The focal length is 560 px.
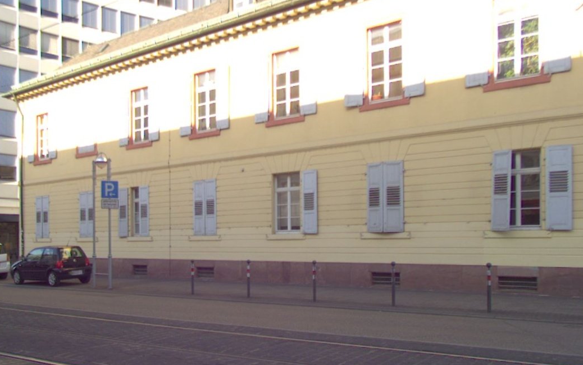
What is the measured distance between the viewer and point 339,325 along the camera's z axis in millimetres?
10020

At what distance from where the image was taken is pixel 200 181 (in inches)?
825

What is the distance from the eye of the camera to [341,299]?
14539mm

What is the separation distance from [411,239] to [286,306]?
475 cm

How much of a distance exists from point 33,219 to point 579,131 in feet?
75.7

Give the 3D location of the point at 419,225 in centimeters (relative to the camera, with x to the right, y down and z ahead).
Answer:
(359, 120, 1657)

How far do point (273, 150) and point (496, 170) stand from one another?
276 inches

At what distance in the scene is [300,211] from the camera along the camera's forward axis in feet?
61.1

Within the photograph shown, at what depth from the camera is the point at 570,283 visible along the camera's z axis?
14.6m

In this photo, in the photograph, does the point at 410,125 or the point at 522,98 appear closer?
the point at 522,98

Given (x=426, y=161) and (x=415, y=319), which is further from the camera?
(x=426, y=161)

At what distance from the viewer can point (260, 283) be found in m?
19.1

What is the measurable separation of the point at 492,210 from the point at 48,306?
1184cm

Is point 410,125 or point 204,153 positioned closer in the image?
point 410,125

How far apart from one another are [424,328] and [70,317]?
662 cm

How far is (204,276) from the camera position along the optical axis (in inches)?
815

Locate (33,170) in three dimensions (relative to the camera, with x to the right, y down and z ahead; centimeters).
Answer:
(-1289, -64, 2681)

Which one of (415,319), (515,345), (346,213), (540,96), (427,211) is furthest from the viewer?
(346,213)

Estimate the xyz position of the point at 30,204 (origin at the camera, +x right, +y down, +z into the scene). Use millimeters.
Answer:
(-13121, 1035, 26736)

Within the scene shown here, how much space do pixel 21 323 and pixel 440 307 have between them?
8.81 metres

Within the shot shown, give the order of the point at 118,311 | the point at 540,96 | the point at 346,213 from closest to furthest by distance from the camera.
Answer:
the point at 118,311 → the point at 540,96 → the point at 346,213

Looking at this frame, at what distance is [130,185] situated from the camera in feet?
75.4

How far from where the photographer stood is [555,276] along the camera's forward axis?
1473cm
